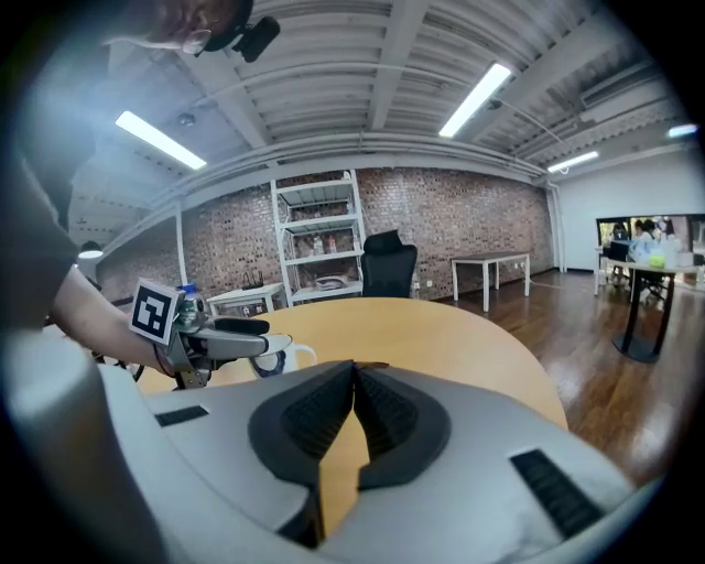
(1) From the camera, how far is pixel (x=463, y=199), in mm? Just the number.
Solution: 2605
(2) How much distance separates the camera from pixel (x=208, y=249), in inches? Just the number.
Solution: 92.2
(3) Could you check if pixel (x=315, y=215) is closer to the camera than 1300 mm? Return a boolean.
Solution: False
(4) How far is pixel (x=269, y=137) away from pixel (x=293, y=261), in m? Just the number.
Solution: 1.905
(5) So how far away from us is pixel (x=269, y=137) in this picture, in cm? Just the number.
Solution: 180.3
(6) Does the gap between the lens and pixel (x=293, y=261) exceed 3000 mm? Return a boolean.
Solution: False
